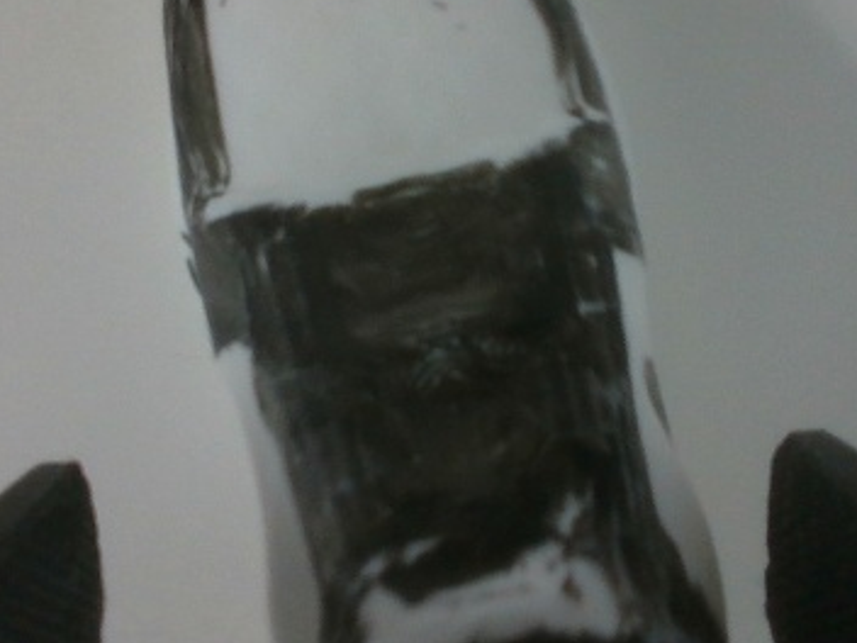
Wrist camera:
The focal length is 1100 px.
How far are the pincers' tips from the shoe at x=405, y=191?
4.2 centimeters.
